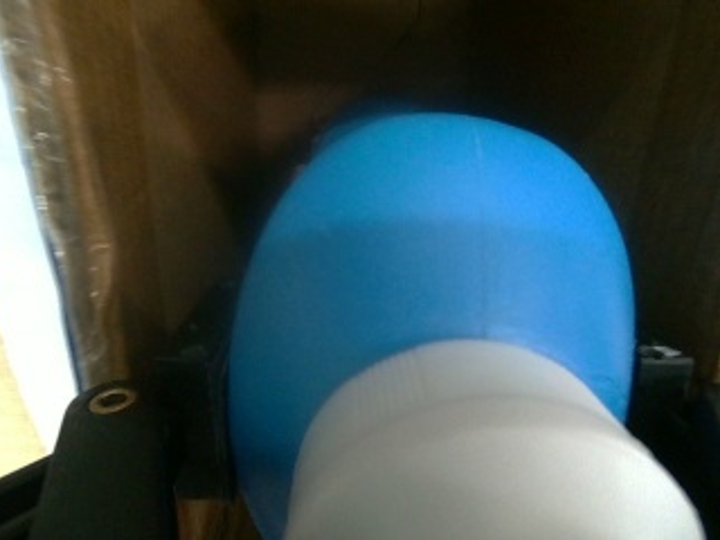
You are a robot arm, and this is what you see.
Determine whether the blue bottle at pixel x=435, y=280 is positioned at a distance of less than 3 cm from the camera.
No
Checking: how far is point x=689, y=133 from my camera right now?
8.1 cm
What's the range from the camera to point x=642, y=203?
7.5 cm
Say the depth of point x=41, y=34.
5.5 cm
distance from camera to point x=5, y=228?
23.3 cm
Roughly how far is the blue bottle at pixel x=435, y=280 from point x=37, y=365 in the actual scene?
27.2 cm
